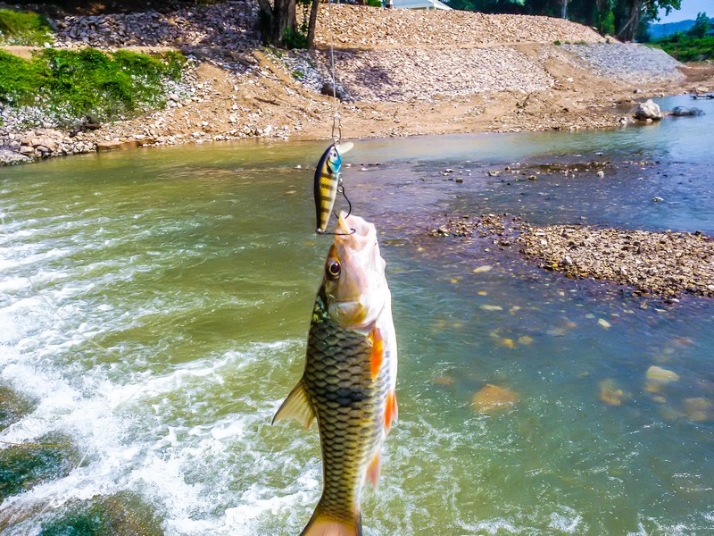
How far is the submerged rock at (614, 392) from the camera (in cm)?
566.8
